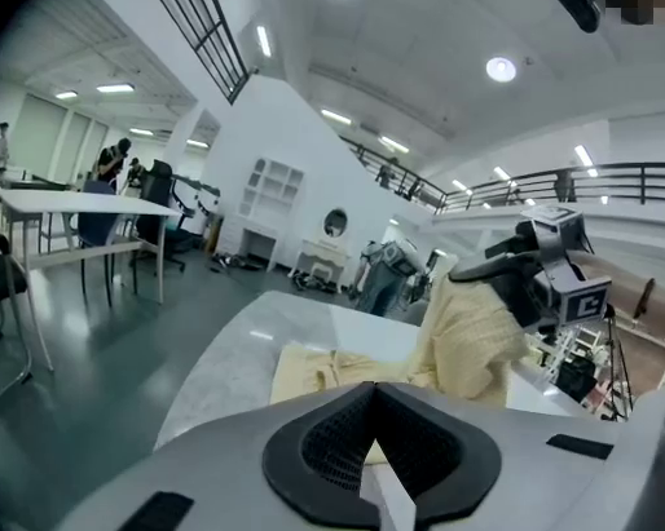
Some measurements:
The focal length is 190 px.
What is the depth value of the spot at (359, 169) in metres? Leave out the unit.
3.82

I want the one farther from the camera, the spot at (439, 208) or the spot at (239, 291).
spot at (439, 208)

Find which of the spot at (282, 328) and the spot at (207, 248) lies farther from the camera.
spot at (207, 248)

